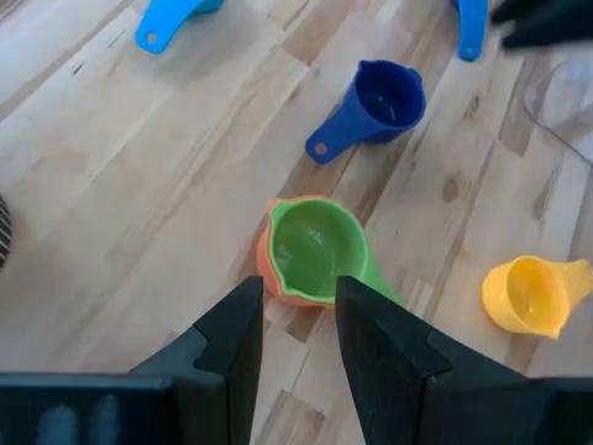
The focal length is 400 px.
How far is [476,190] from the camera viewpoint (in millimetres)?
453

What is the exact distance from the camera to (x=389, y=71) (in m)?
0.406

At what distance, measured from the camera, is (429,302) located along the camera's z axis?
0.392 meters

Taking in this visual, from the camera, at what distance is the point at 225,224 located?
0.349 m

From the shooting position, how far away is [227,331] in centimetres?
7.2

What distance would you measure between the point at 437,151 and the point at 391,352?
416 millimetres

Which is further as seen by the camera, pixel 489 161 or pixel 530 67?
pixel 530 67

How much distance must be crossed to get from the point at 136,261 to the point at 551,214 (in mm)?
455

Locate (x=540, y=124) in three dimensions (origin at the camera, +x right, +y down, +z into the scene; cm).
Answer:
(30.2, -12.2, 51.7)

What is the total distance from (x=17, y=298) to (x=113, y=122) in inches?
6.41

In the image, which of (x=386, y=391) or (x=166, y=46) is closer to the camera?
(x=386, y=391)

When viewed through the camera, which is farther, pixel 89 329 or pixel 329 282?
pixel 329 282

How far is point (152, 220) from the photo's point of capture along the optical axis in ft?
1.077

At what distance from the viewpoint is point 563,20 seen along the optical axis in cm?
21.3

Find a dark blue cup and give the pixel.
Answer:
(377,105)

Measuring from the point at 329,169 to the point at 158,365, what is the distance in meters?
0.352

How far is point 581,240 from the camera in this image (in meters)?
0.482

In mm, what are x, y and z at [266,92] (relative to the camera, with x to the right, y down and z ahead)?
(-31, -131, 403)
